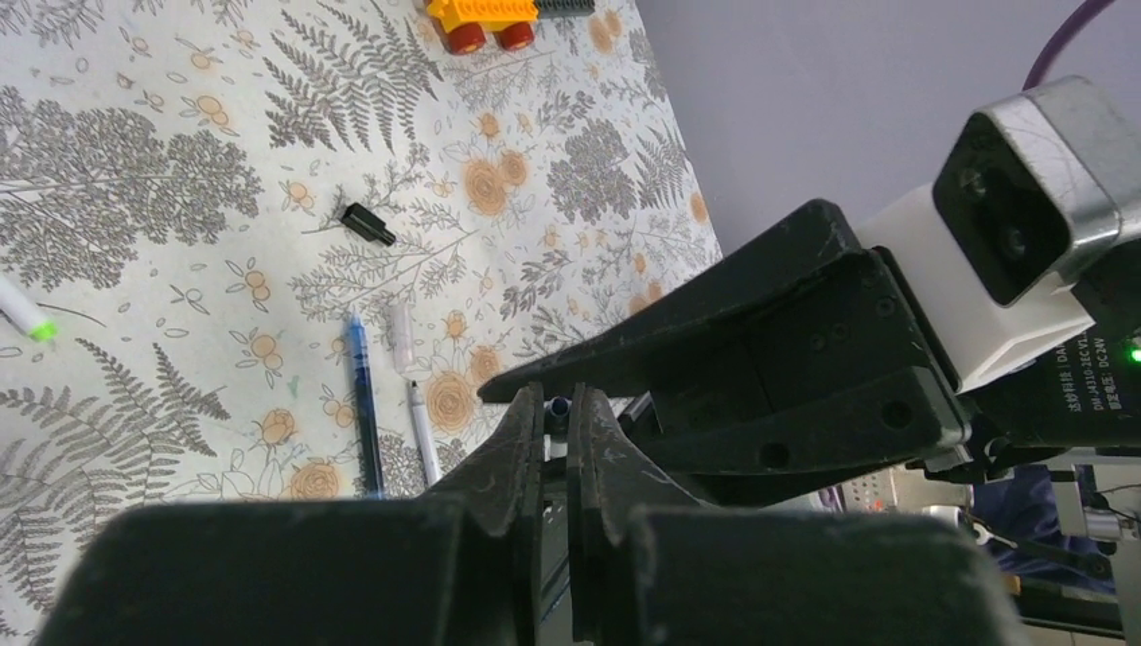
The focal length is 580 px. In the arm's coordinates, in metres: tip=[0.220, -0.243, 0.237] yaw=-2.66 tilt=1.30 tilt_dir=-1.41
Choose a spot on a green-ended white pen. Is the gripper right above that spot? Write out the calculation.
Green-ended white pen: pixel (22, 310)
Going straight down, the gripper lands at: (230, 446)
Offset right in the image ≈ -0.090 m
Offset up in the image ≈ 0.048 m
Image right, in the arm's axes = (cos(yaw), sin(yaw)) = (cos(-2.66), sin(-2.66)) = (-0.886, -0.463)
Image up, in the arm's axes = (-sin(yaw), cos(yaw)) = (0.463, -0.886)
Move = offset right × image right + offset up × image up = -0.090 × (-0.886, -0.463) + 0.048 × (0.463, -0.886) = (0.102, -0.001) m
Goal = tip + move = (0.220, -0.243) + (0.102, -0.001) = (0.322, -0.244) m
Distance to move = √(0.102² + (-0.001)²) = 0.102 m
Lined up (within 0.02 m)? 0.102 ≥ 0.02, so no
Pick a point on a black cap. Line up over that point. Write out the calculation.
Black cap: pixel (358, 218)
Going straight down, the gripper lands at: (230, 446)
Offset right in the image ≈ 0.045 m
Offset up in the image ≈ 0.140 m
Image right, in the arm's axes = (cos(yaw), sin(yaw)) = (cos(-2.66), sin(-2.66)) = (-0.886, -0.463)
Image up, in the arm's axes = (-sin(yaw), cos(yaw)) = (0.463, -0.886)
Move = offset right × image right + offset up × image up = 0.045 × (-0.886, -0.463) + 0.140 × (0.463, -0.886) = (0.025, -0.145) m
Goal = tip + move = (0.220, -0.243) + (0.025, -0.145) = (0.245, -0.388) m
Distance to move = √(0.025² + (-0.145)²) = 0.147 m
Lined up before the move (within 0.02 m)? 0.147 ≥ 0.02, so no
